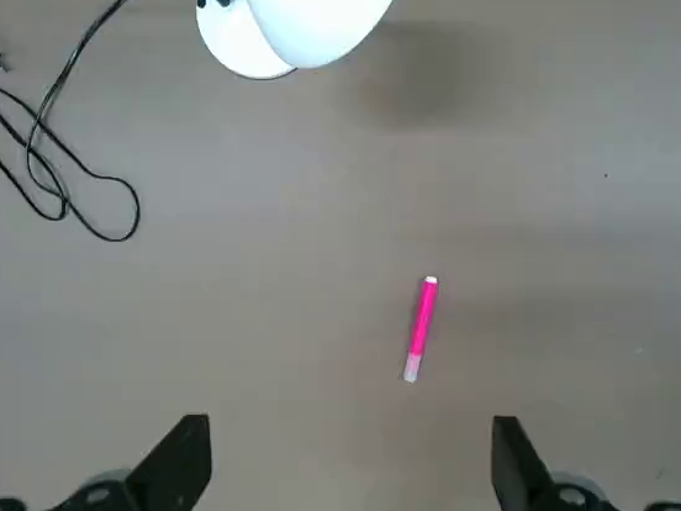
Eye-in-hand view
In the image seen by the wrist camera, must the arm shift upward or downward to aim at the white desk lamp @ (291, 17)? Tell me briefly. Up, toward the white desk lamp @ (291, 17).
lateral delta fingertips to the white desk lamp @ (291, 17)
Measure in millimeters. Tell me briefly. It's 46 mm to the left.
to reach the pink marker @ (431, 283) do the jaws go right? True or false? true
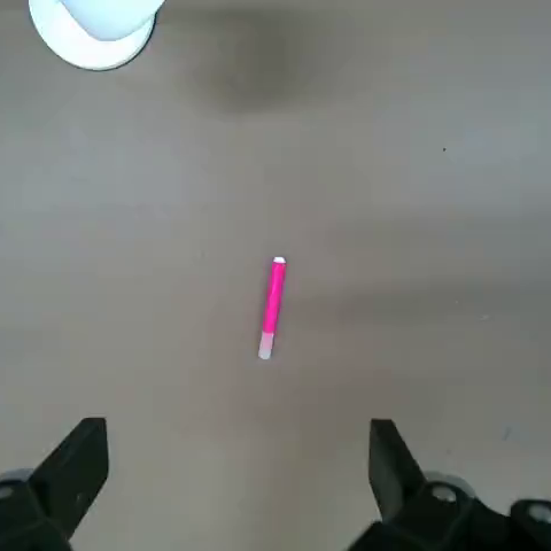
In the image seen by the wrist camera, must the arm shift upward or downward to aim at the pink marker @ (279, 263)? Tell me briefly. Up, toward the pink marker.
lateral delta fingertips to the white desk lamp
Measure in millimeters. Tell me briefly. It's 102 mm to the left.
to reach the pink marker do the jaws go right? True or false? true
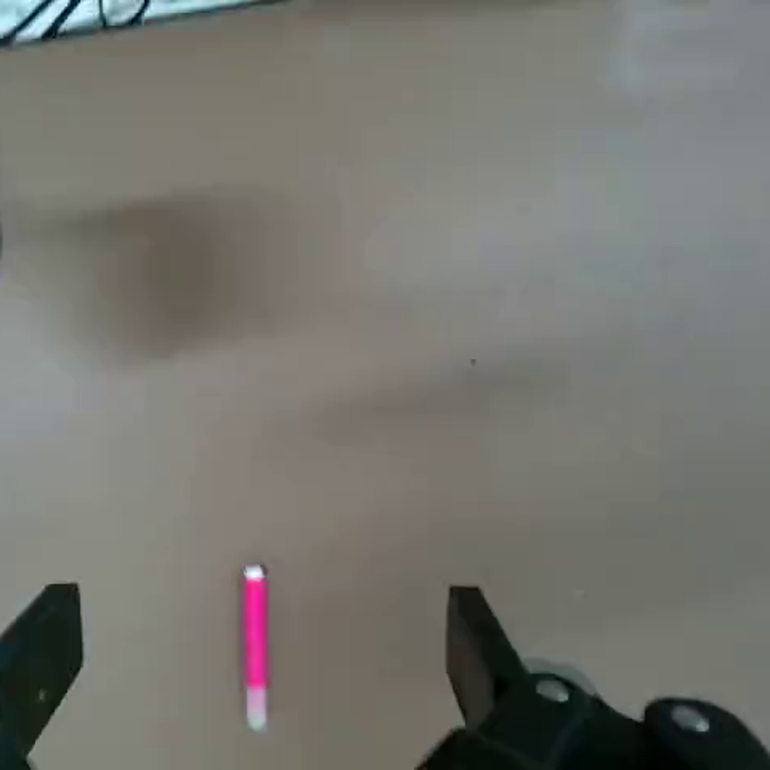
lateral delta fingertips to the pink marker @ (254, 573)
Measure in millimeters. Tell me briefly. It's 34 mm to the left.
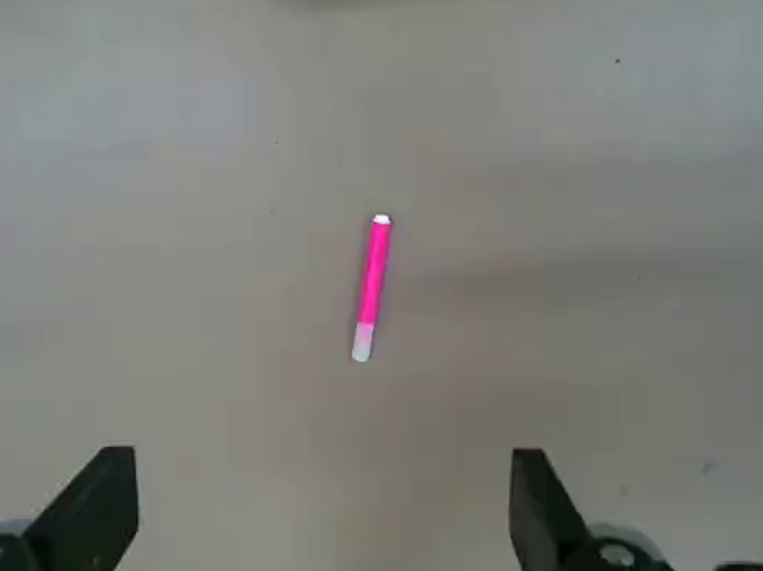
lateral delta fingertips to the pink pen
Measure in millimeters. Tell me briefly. It's 17 mm to the right.
